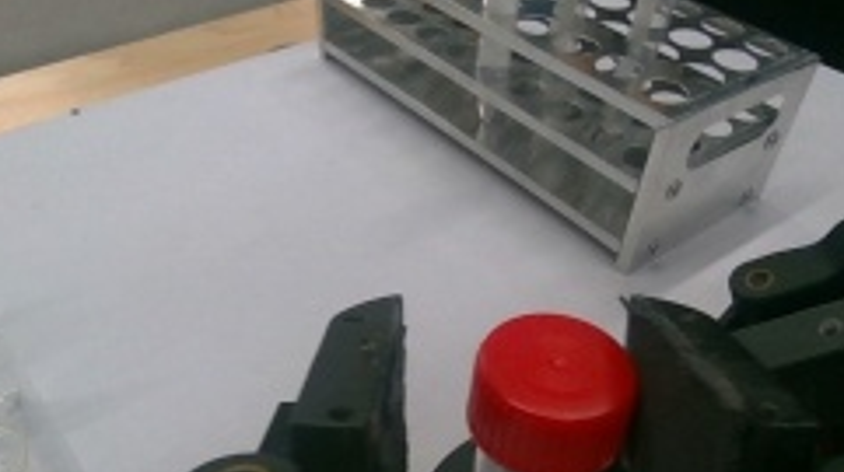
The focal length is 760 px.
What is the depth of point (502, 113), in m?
0.358
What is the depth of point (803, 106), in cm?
44.3
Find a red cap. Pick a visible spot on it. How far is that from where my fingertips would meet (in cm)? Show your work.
Where the fingertips would meet: pixel (505, 362), depth: about 11.2 cm
Red cap: pixel (555, 389), depth: about 8.8 cm
Ahead = object depth - fingertip depth = 8.8 - 11.2 = -2.4 cm
Right of the fingertips: about 0.4 cm
Down from the fingertips: about 0.3 cm
Total distance = sqrt(ahead^2 + right^2 + down^2) = sqrt((-2.4)^2 + 0.4^2 + 0.3^2) = 2.5 cm
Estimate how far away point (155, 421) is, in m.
0.260
